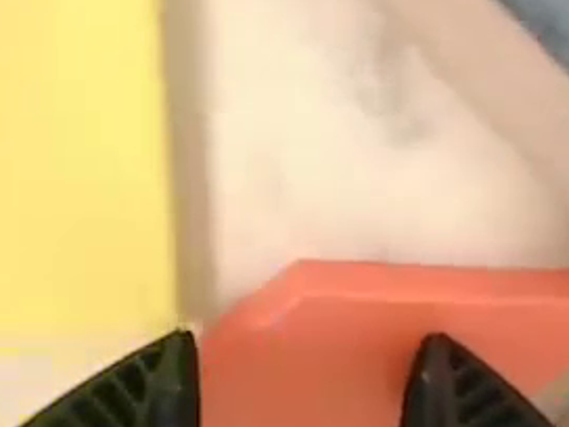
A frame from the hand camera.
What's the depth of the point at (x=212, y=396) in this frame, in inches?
5.0
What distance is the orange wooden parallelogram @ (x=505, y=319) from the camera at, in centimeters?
12.1
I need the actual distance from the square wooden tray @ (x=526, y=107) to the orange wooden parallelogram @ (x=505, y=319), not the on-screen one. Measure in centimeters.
2.8
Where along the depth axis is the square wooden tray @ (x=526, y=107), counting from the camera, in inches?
4.3
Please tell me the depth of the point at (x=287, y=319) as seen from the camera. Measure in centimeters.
11.9
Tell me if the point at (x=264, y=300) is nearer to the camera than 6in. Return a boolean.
true
